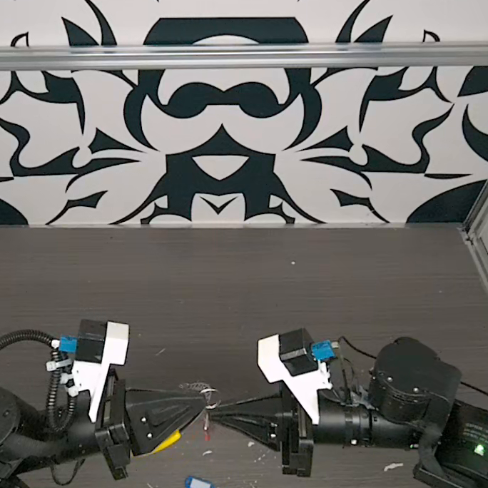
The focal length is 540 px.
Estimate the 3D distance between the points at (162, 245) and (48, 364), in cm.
76.1
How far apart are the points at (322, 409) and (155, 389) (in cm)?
16.3
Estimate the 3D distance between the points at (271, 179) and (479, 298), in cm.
50.4
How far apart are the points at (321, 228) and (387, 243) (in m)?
0.16
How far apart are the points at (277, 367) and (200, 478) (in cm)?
47.1
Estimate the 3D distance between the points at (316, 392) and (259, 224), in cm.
77.4
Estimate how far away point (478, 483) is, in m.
0.47
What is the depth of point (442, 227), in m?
1.26
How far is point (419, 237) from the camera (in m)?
1.24
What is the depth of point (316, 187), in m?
1.20
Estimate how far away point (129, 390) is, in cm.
53.6
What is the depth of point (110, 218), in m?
1.25
